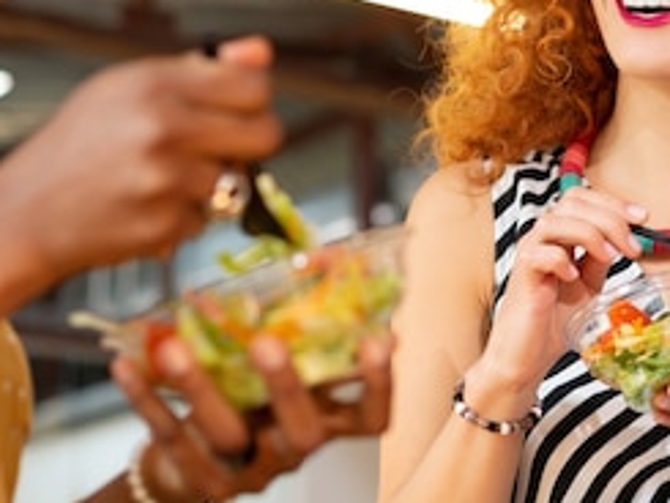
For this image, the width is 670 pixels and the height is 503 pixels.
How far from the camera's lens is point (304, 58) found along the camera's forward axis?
13.4 metres

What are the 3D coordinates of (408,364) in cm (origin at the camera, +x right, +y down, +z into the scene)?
(8, 13, 258)

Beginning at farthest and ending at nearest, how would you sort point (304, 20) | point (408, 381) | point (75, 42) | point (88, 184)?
point (304, 20) > point (75, 42) > point (408, 381) > point (88, 184)

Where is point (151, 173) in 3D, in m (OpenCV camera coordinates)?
(-0.09, -0.04, 1.18)

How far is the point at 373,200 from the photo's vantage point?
13.6 metres

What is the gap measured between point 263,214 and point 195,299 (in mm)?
75

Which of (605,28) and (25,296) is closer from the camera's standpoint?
(25,296)

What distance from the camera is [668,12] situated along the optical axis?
2570 millimetres

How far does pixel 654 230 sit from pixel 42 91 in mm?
12282

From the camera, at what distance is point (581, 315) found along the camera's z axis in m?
2.20

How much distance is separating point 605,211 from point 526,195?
0.43 metres

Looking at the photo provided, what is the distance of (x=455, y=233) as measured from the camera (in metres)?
2.66

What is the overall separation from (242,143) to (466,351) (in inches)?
55.3

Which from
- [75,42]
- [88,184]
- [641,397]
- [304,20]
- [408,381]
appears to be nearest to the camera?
[88,184]

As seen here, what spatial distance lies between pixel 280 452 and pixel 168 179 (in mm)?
236

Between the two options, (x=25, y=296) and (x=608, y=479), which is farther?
(x=608, y=479)

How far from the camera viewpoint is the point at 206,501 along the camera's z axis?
1524 mm

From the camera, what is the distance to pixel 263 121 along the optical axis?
120 centimetres

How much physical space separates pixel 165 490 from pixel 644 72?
47.0 inches

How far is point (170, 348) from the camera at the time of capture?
1.31m

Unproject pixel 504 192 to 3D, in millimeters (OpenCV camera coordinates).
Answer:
(201, -70, 2682)

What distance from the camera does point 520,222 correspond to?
2.63 m
